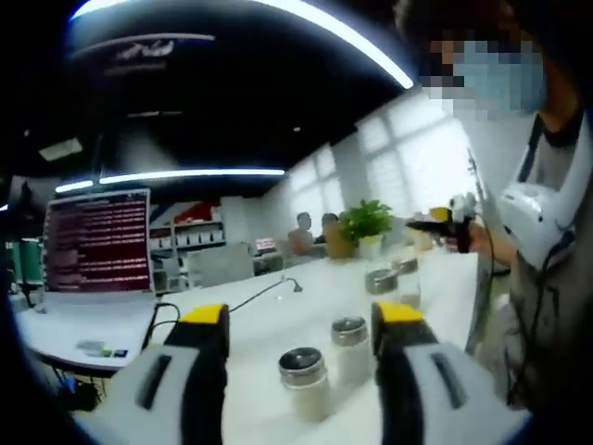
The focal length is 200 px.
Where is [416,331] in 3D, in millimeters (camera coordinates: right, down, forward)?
(56, 54, 69)

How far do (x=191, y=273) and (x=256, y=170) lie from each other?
2.67 metres

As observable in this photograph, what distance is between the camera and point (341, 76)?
2.03 meters

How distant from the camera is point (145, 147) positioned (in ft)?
7.08

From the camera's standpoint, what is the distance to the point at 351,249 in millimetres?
1311

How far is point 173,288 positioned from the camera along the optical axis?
8.622 ft

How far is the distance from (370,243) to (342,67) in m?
2.23

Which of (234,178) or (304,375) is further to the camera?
(234,178)

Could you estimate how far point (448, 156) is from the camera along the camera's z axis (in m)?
1.85

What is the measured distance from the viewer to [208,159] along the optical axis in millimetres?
3284

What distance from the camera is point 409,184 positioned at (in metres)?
2.44

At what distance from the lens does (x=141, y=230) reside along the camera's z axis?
30.4 centimetres

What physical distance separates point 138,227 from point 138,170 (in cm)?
364.7

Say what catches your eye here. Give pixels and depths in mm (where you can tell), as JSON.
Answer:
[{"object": "cable", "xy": [297, 286]}, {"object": "potted plant", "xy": [366, 223], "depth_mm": 1145}, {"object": "white table", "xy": [279, 316], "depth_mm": 475}, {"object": "masked person", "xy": [565, 108]}, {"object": "laptop screen", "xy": [97, 240]}]

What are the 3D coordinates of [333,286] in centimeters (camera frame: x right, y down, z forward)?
(12.3, 25.0, 69.6)

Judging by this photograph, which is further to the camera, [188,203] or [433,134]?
[188,203]

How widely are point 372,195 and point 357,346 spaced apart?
121.64 inches
